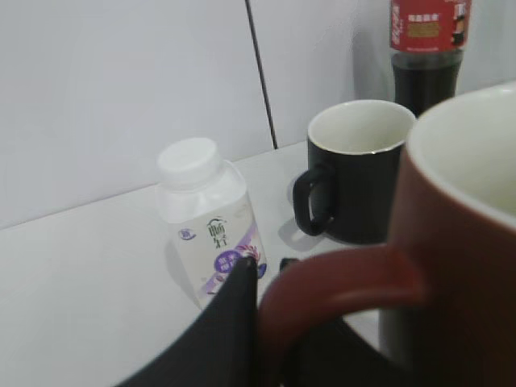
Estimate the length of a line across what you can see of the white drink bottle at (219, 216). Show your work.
Real size ≈ 5.4 cm
Edges: (168, 230), (252, 208)
Apparent size = √((252 − 168)² + (230 − 208)²) = 87 px
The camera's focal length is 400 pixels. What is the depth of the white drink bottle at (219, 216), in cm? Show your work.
Distance from the camera = focal length × real size / apparent size = 400 × 5.4 / 87 = 24.8 cm
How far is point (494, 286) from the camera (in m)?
0.065
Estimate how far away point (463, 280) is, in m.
0.070
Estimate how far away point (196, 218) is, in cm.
23.8
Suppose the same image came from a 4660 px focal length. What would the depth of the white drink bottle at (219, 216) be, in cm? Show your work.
Distance from the camera = focal length × real size / apparent size = 4660 × 5.4 / 87 = 289.2 cm
